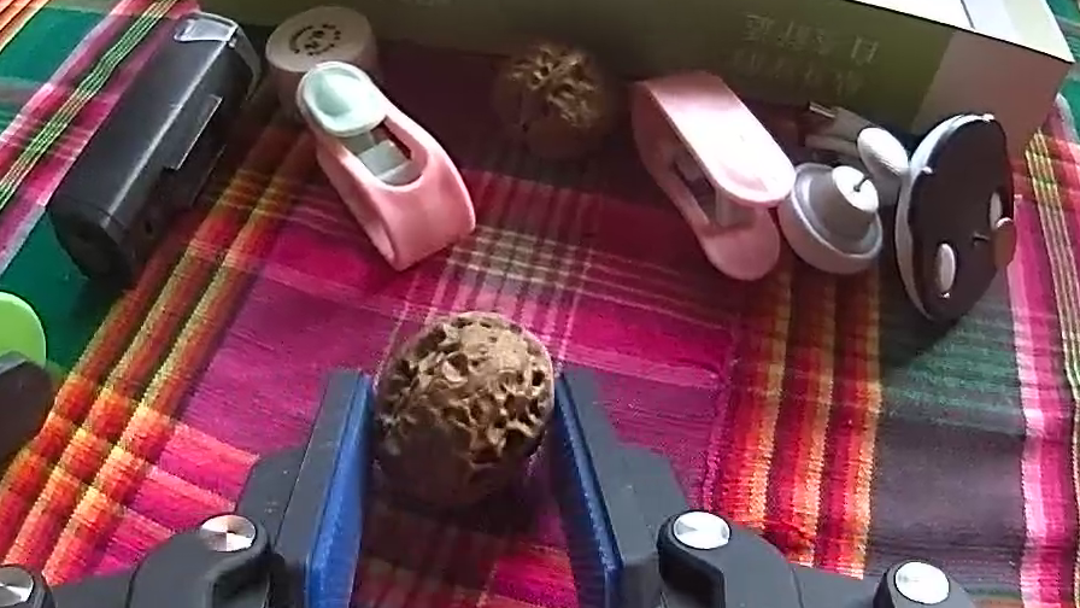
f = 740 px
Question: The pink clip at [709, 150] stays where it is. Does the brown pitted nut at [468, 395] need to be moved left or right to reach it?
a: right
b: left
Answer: a

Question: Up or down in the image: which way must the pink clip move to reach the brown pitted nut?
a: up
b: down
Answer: b

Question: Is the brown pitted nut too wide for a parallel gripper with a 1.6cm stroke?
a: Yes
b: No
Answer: a

